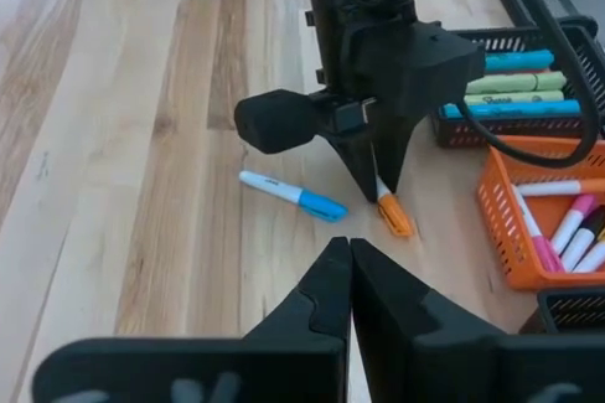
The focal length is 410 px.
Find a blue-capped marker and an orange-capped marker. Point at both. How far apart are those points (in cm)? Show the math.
Blue-capped marker: pixel (317, 205), depth ≈ 30.6 cm
Orange-capped marker: pixel (398, 221), depth ≈ 30.9 cm
Gap across the image ≈ 6.3 cm
Depth gap = 30.9 − 30.6 = 0.3 cm
Straight-line distance = √(gap across the image² + depth gap²) = √(6.3² + 0.3²) = 6.3 cm
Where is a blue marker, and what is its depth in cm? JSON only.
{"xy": [529, 60], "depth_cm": 39.4}
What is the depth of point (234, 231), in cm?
29.4
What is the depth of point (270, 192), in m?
0.314
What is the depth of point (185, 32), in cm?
40.5
